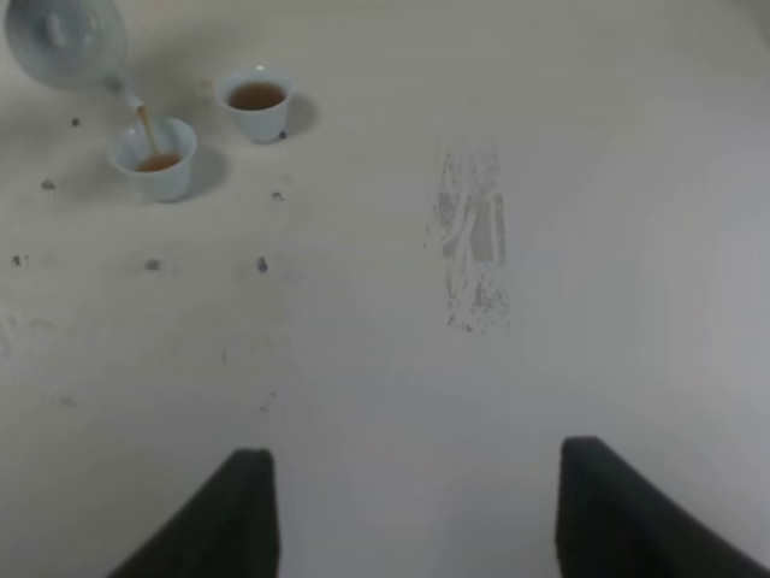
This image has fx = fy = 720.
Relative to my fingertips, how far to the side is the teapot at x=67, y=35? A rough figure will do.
20 cm left, approximately.
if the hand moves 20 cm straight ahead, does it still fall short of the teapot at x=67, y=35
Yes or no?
yes
